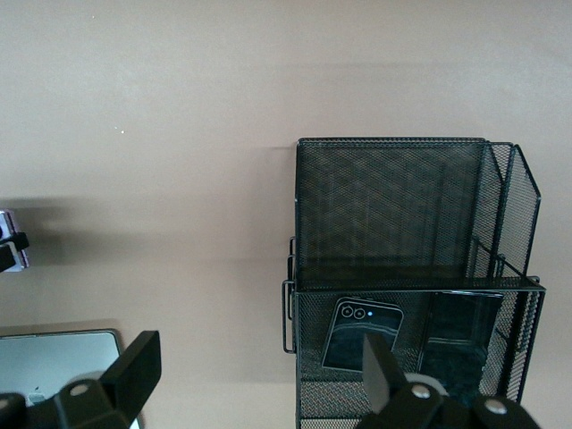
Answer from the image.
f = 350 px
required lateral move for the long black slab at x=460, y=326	right
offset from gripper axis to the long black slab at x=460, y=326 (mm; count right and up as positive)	(197, -82)
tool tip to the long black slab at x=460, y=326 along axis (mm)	193
